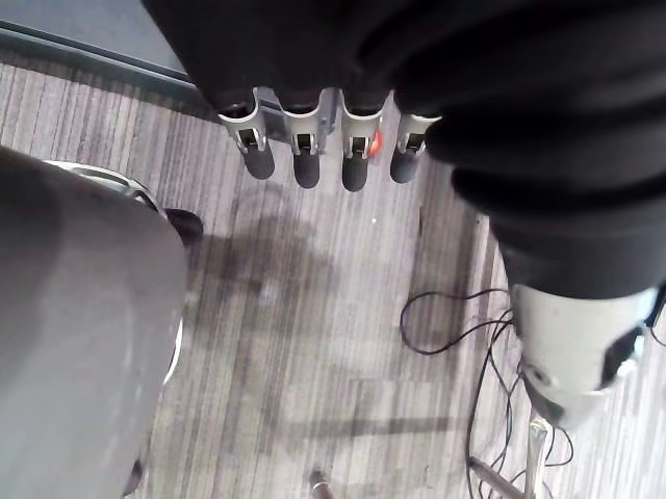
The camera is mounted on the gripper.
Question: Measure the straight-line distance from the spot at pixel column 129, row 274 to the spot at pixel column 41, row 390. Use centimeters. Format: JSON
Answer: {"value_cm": 5.8}

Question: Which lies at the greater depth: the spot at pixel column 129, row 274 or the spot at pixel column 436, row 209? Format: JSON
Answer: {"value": "spot at pixel column 436, row 209"}

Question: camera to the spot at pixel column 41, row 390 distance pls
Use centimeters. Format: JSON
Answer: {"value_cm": 11.4}

